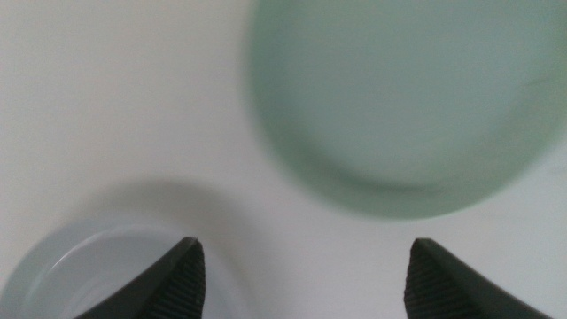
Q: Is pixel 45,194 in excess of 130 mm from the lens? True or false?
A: true
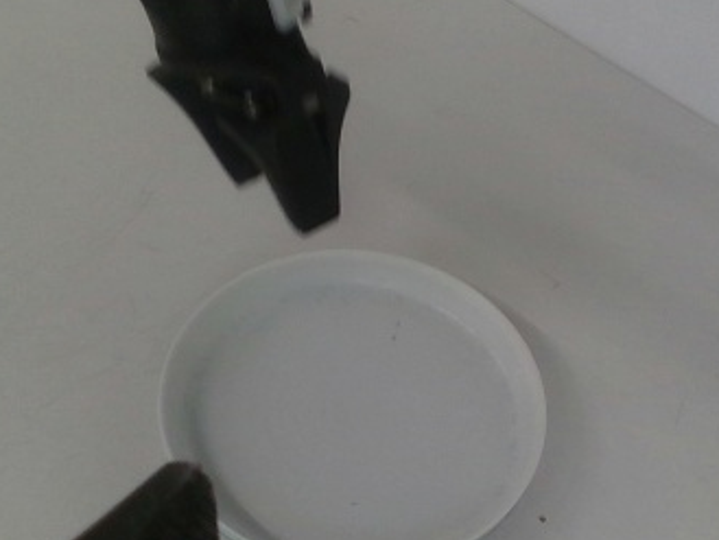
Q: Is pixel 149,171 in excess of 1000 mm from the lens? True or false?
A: false
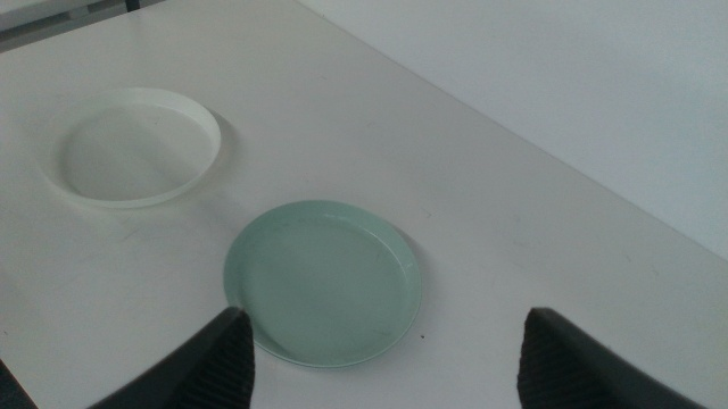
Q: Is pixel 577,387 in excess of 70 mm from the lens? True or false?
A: true
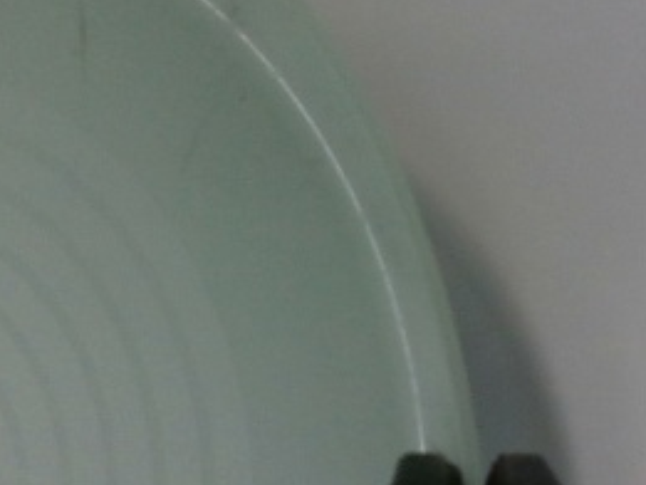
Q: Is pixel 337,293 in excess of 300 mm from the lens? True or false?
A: false
